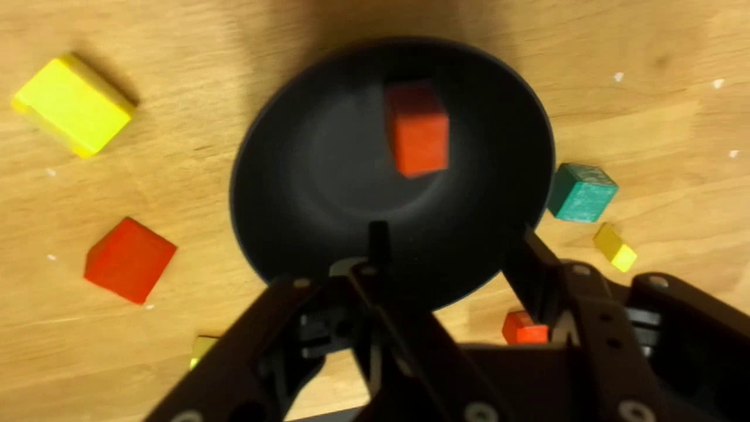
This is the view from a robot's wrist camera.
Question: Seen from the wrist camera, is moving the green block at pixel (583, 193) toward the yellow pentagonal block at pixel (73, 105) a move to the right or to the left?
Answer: left

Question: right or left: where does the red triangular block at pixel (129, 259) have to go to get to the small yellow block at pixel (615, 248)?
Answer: right

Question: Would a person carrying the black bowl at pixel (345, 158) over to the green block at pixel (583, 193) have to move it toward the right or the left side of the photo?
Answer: right

